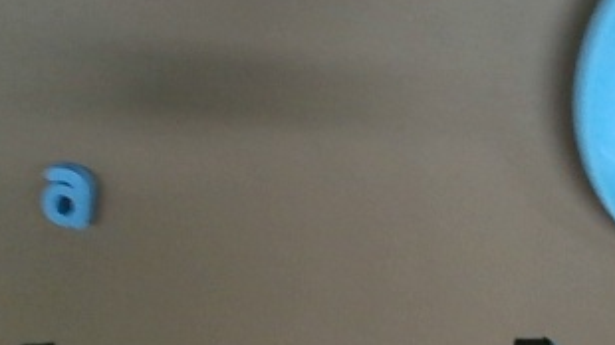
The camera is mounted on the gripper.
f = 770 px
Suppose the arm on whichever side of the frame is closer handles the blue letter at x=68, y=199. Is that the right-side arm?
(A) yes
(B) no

(B) no

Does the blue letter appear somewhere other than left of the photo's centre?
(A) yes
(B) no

(B) no

